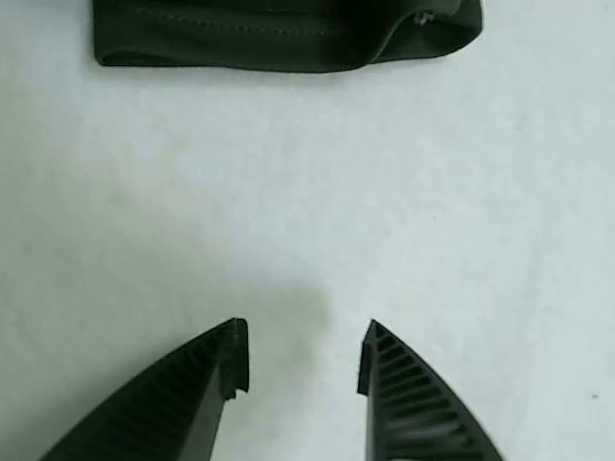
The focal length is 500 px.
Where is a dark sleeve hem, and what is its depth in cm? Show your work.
Pixel: (288, 33)
Opposite edges: (93, 36), (477, 36)
Size in pixels = 477 - 93 = 384 px
True size: about 10.7 cm
Distance = focal length * true size / size in pixels = 500 * 10.7 / 384 = 13.9 cm
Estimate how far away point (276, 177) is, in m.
0.139
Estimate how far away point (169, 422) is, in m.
0.094
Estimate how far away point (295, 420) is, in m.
0.135
